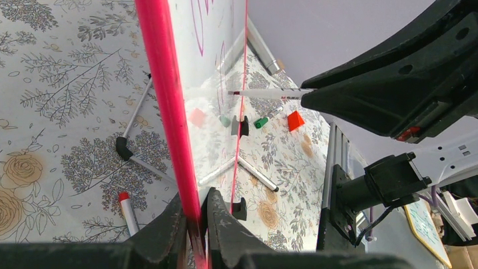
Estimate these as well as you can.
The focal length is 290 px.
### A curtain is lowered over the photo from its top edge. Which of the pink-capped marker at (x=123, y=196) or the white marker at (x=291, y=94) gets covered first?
the white marker

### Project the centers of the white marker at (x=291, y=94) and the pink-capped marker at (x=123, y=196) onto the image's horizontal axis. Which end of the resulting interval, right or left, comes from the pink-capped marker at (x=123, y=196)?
left

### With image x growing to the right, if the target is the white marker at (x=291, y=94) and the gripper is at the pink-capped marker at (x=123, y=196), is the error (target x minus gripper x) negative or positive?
positive

